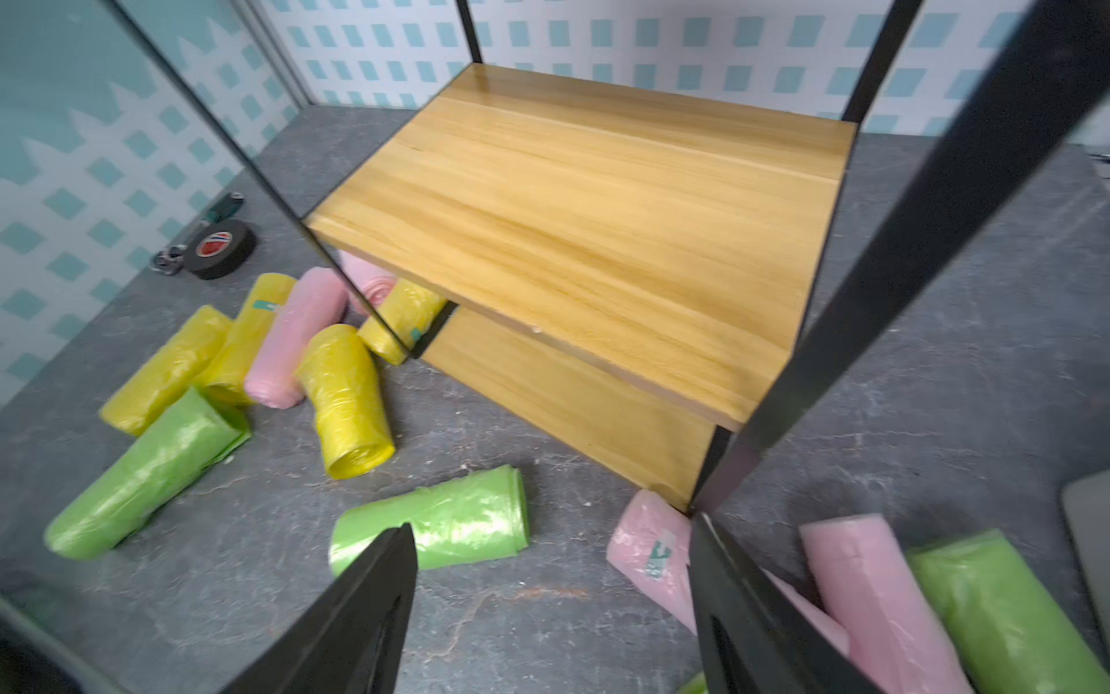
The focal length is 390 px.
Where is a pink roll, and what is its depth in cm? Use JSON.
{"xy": [314, 307], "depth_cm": 41.1}
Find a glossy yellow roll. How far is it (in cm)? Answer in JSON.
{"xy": [221, 379], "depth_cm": 37.1}
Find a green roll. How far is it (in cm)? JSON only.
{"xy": [198, 429], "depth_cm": 35.1}
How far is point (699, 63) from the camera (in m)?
0.51
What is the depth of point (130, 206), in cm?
56.7
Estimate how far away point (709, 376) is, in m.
0.16
